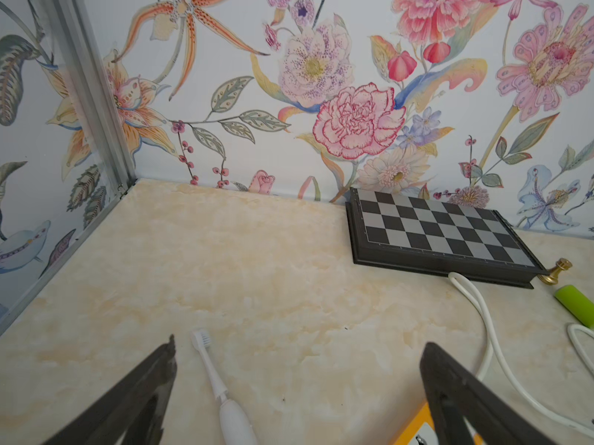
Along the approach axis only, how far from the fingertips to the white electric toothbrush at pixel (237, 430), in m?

roughly 0.055 metres

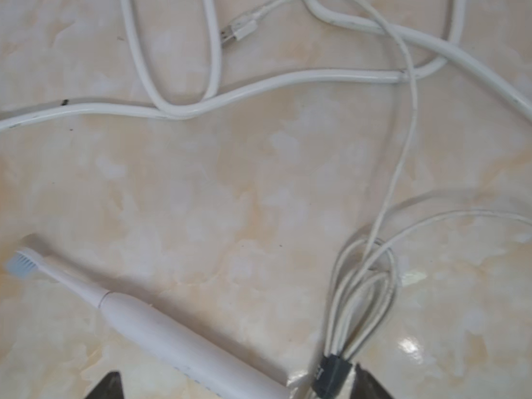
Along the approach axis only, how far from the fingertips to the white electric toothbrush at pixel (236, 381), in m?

roughly 0.072 metres

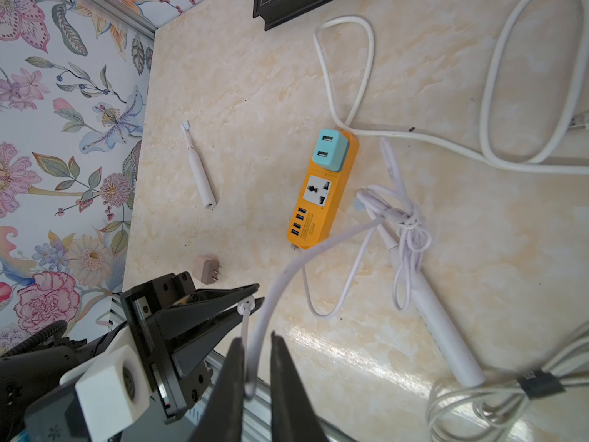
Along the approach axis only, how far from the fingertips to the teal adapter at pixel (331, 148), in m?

roughly 0.238 metres

